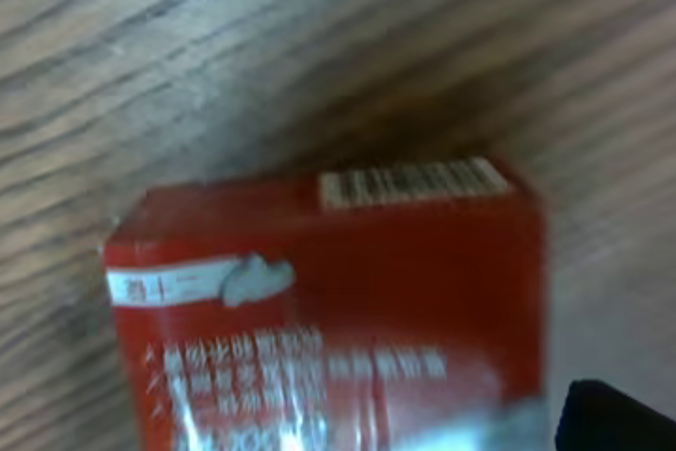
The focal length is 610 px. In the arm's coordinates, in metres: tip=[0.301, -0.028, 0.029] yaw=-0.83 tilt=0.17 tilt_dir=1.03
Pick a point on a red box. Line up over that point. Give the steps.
Red box: pixel (327, 295)
Going straight down, the gripper lands at: (262, 388)
Gap right in the image: about 0.010 m
Gap up in the image: about 0.017 m
Image right, in the arm's axes = (cos(yaw), sin(yaw)) = (cos(-0.83), sin(-0.83)) = (0.675, -0.738)
Image up, in the arm's axes = (-sin(yaw), cos(yaw)) = (0.738, 0.675)
Move = gap right * image right + gap up * image up = 0.010 * (0.675, -0.738) + 0.017 * (0.738, 0.675) = (0.019, 0.004) m
Goal = tip + move = (0.301, -0.028) + (0.019, 0.004) = (0.320, -0.024) m
Length of the move = sqrt(0.019^2 + 0.004^2) = 0.019 m
Already lined up (within 0.02 m)? 0.019 < 0.02, so yes
